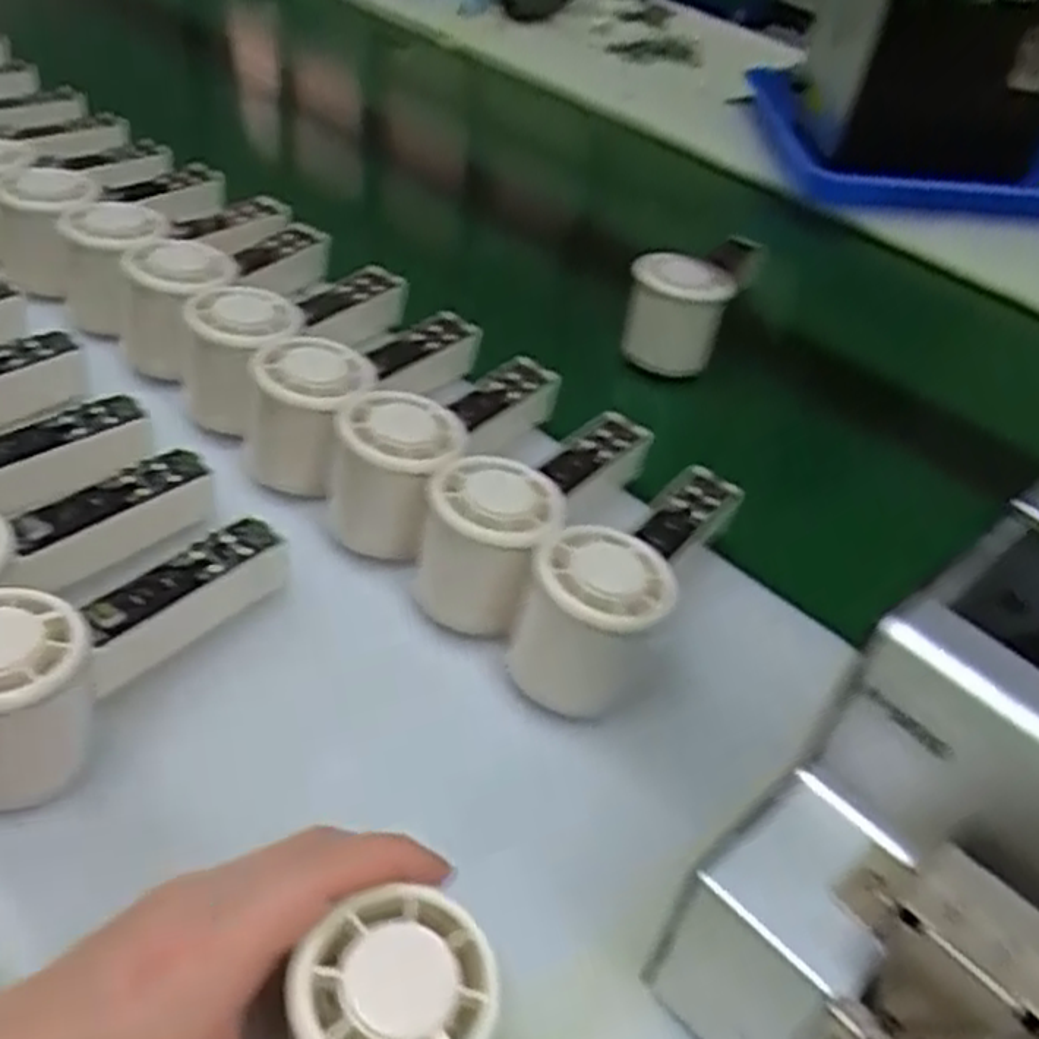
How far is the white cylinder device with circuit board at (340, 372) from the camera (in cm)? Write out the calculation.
Edges: (258, 485), (452, 312)
True size ≈ 13.1 cm
Size in pixels = √((452 − 258)² + (485 − 312)²) = 260 px
Focal length ≈ 1030 px
Distance = focal length × true size / size in pixels = 1030 × 13.1 / 260 = 51.9 cm
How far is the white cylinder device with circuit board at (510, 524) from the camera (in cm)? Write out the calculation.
Edges: (614, 414), (443, 627)
True size ≈ 12.4 cm
Size in pixels = √((614 − 443)² + (627 − 414)²) = 273 px
Distance = focal length × true size / size in pixels = 1030 × 12.4 / 273 = 46.8 cm
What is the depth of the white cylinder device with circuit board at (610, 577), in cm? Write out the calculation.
Edges: (695, 465), (545, 710)
True size ≈ 12.3 cm
Size in pixels = √((695 − 545)² + (710 − 465)²) = 287 px
Distance = focal length × true size / size in pixels = 1030 × 12.3 / 287 = 44.1 cm
